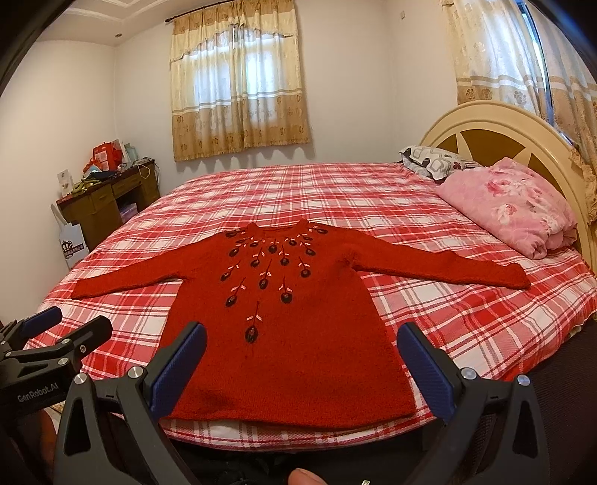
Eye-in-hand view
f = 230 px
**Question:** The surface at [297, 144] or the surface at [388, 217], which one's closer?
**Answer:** the surface at [388, 217]

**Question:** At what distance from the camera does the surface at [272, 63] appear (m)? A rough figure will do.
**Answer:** 1.6 m

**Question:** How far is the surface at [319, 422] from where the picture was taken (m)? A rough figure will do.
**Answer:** 0.2 m

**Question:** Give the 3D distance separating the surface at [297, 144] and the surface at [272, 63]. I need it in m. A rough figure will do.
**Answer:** 0.9 m

